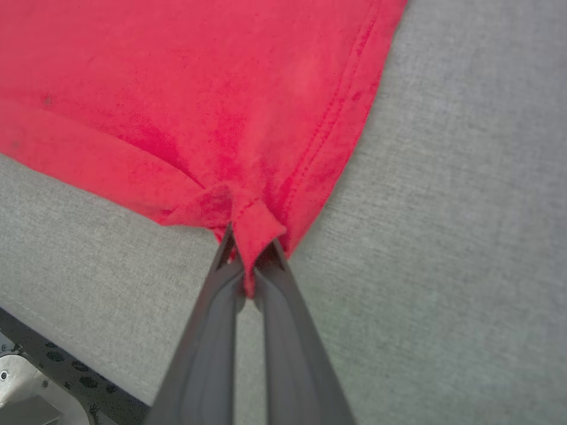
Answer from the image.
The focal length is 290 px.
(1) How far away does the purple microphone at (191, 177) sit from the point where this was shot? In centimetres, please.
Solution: Not in view
